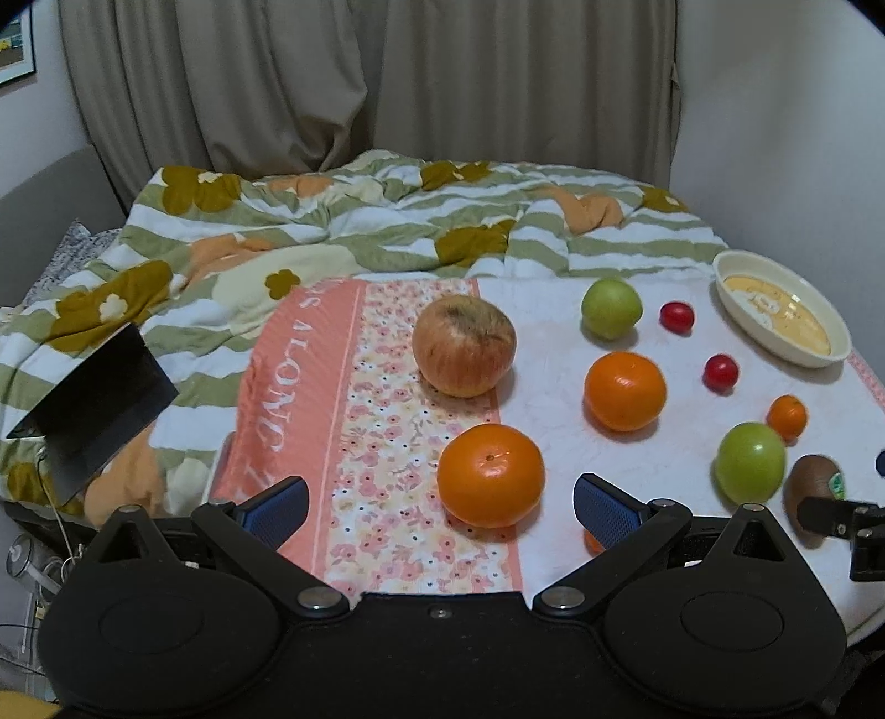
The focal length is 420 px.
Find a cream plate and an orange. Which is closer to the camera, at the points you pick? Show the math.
Cream plate: pixel (775, 305), depth: about 37.9 cm
Orange: pixel (490, 475), depth: about 20.6 cm
Comparison: 20.6 < 37.9
Answer: orange
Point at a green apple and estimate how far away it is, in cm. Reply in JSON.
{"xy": [751, 460], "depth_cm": 20.1}
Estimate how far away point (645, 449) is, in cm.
26.3
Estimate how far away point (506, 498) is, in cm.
20.6
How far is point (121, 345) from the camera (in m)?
0.52
